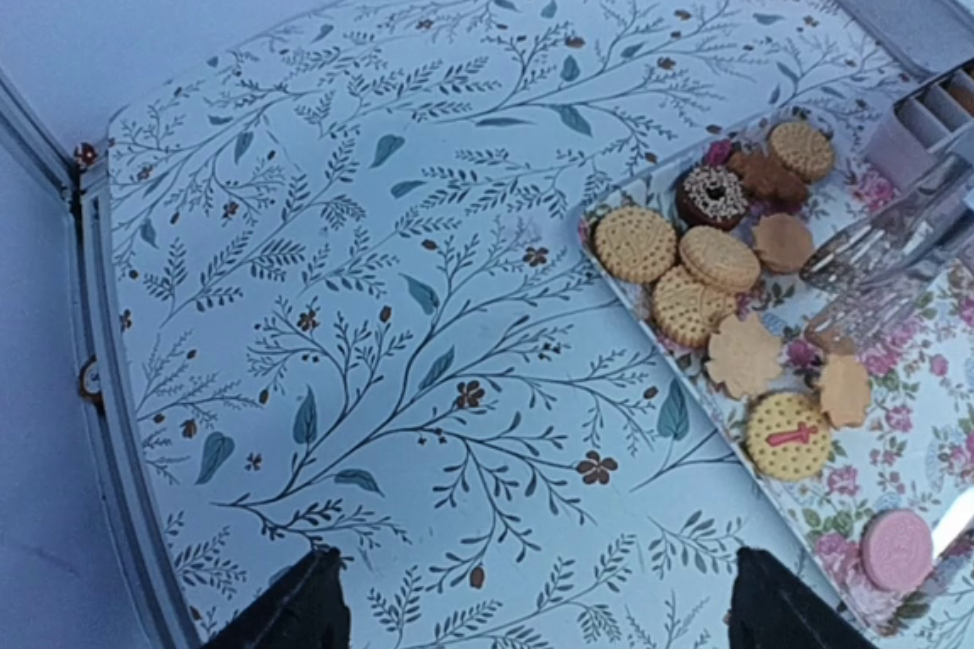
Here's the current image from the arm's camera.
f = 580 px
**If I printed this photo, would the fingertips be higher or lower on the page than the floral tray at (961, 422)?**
lower

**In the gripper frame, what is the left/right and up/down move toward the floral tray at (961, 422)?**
25.3 centimetres right / 10.2 centimetres down

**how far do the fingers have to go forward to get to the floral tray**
15.4 centimetres

